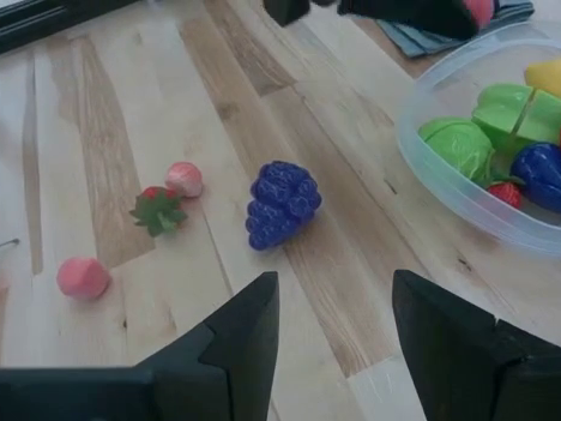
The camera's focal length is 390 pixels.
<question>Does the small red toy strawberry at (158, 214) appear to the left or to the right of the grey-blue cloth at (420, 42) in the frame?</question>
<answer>left</answer>
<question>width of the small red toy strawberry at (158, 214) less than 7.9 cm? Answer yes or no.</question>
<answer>yes</answer>
